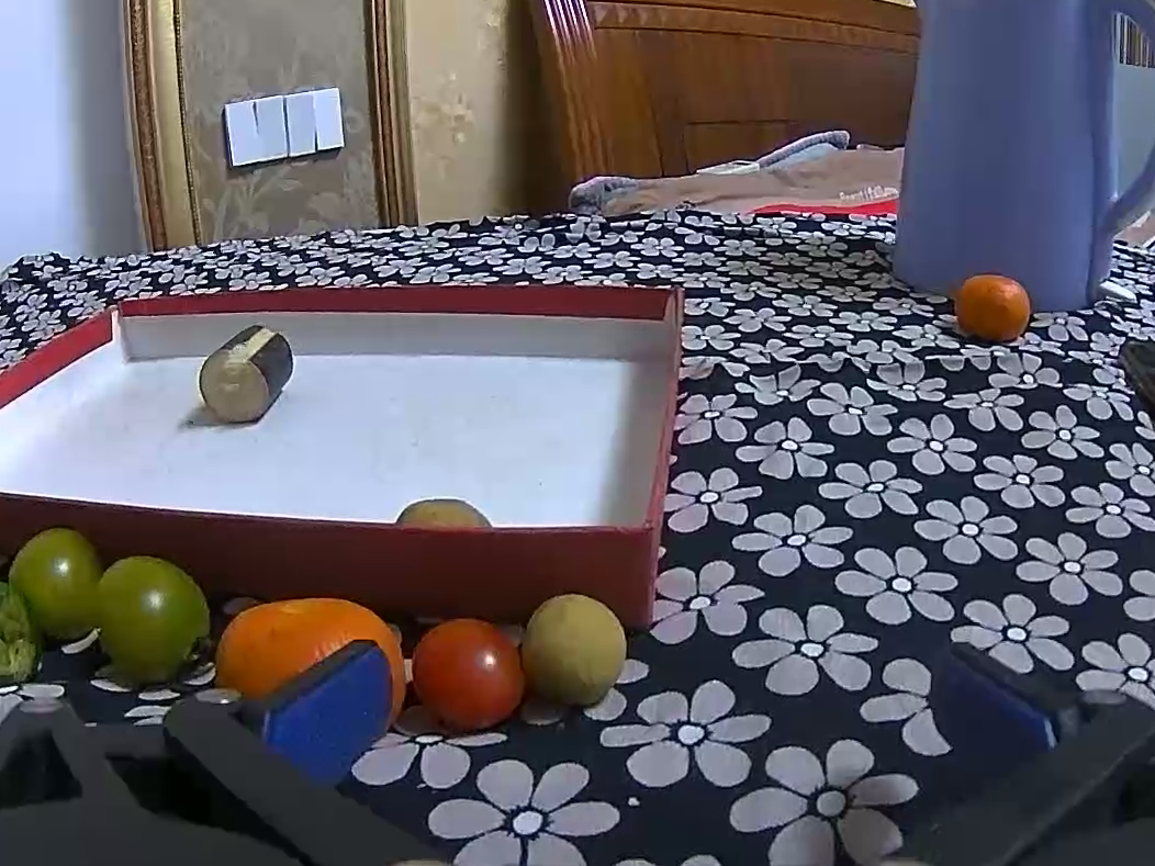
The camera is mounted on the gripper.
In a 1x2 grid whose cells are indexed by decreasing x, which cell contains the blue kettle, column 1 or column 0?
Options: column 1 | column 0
column 0
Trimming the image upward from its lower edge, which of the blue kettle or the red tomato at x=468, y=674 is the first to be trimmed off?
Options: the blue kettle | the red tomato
the red tomato
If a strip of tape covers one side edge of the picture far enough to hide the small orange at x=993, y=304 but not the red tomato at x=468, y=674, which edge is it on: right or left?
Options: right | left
right
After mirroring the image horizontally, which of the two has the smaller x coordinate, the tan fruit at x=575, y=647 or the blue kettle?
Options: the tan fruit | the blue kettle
the blue kettle
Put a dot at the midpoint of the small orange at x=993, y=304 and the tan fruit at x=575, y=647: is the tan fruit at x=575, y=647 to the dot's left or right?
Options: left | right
left
